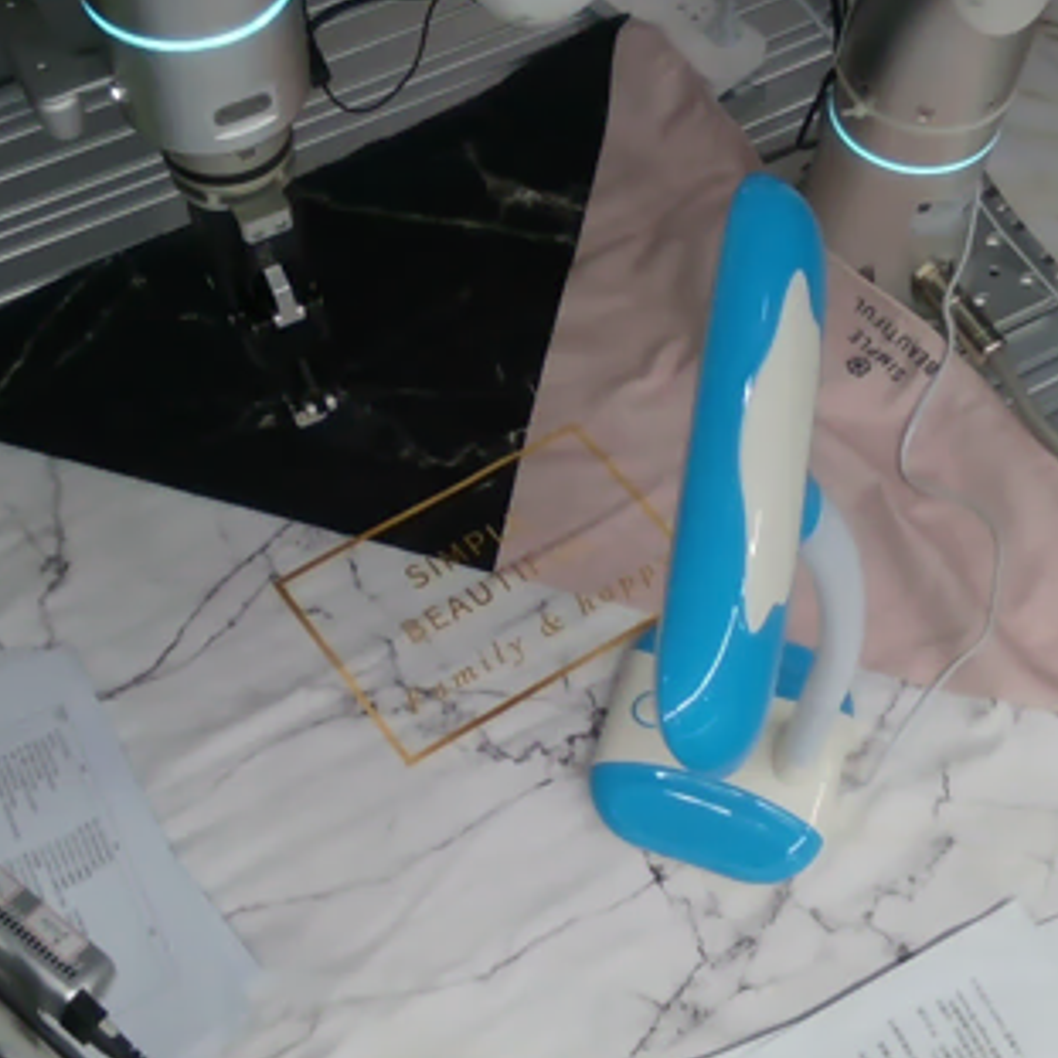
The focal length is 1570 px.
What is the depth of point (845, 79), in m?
1.091
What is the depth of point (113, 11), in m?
0.696
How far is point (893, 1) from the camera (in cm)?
101.0
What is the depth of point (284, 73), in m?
0.753
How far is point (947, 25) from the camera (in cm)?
99.3
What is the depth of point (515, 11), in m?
0.672
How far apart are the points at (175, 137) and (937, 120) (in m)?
0.546
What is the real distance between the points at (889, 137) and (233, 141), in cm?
51.5
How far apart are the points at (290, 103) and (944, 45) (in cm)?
45.9
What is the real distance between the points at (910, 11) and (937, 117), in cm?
8.5
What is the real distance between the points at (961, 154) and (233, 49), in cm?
57.8
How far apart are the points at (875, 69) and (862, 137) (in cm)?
6.1
